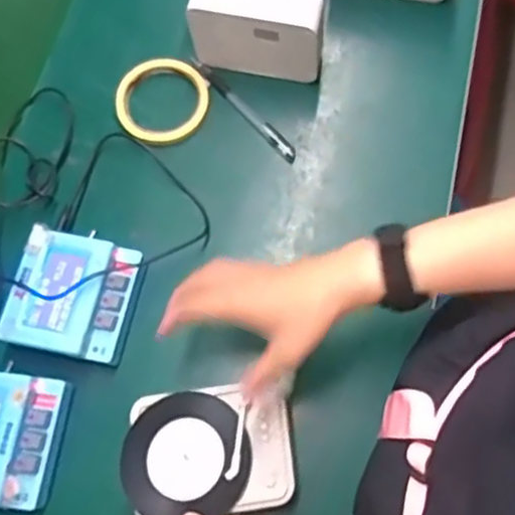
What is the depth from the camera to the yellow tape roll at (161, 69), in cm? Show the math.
Opposite edges: (114, 101), (210, 101)
Physical span across the view ≈ 9.8 cm
Span in pixels = 210 - 114 = 96 px
Focal length ≈ 670 px
Depth = focal length · physical span / span in pixels = 670 · 9.8 / 96 = 68.4 cm
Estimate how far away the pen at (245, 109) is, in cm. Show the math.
Opposite edges: (200, 64), (295, 160)
Physical span across the view ≈ 14.0 cm
Span in pixels = √((295 - 200)² + (160 - 64)²) = 135 px
Depth = focal length · physical span / span in pixels = 670 · 14.0 / 135 = 69.5 cm
